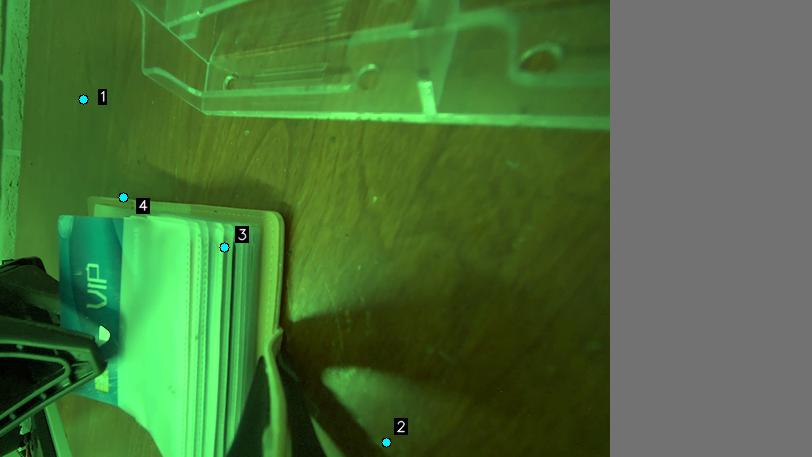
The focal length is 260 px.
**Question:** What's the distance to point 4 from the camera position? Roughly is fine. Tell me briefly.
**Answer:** About 16 centimeters from the camera.

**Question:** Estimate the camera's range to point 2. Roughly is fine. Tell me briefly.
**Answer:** Maybe 8 centimeters.

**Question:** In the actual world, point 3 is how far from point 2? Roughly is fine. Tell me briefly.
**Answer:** Just about 7 centimeters.

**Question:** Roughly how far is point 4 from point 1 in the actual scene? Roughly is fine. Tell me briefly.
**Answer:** Best guess: 11 centimeters.

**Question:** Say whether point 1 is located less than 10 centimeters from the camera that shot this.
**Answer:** No

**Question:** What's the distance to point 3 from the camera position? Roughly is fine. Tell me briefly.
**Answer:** Roughly 8 centimeters from the viewpoint.

